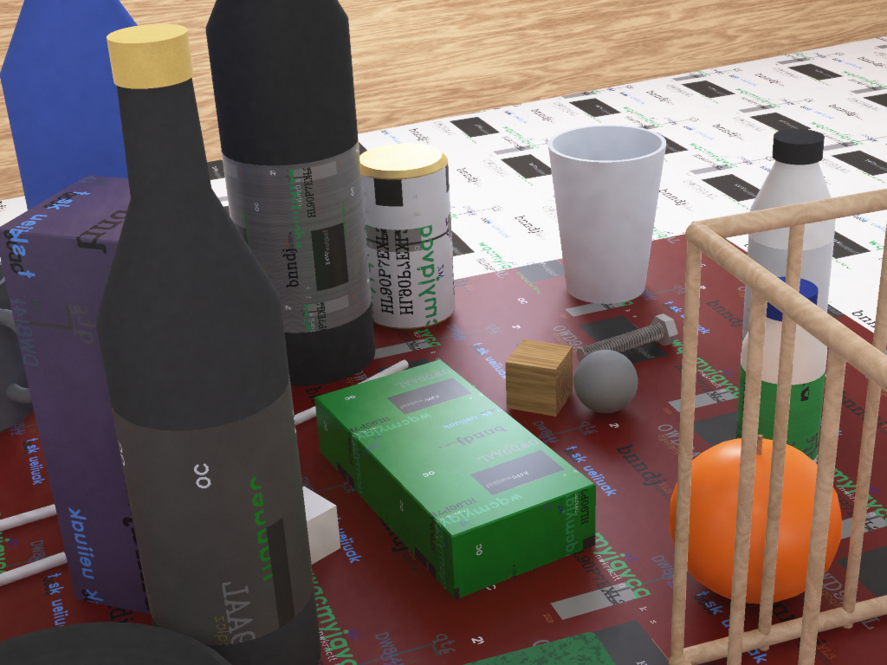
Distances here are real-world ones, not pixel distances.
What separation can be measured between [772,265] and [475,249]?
1843 millimetres

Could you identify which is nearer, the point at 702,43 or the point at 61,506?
the point at 61,506

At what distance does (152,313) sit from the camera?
1.636 ft

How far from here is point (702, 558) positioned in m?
0.608

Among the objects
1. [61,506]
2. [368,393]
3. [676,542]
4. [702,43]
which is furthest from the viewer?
[702,43]

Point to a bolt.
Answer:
(636, 338)

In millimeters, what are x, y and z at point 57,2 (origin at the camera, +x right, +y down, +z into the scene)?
(-205, -176, 682)

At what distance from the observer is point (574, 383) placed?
0.798 meters

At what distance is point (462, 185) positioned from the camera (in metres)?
2.970

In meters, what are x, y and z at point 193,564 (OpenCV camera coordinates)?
(-0.106, 0.099, 0.545)

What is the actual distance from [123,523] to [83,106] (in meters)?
0.227

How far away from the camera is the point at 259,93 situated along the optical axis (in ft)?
2.516

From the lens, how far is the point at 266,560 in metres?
0.554

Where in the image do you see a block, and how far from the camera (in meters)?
(539, 377), 0.797 meters

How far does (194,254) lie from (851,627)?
1.175ft

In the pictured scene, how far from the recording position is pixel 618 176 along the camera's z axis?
0.890 meters

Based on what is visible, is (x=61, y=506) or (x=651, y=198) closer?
(x=61, y=506)

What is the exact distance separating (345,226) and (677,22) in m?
3.028

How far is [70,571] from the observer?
65.3 cm
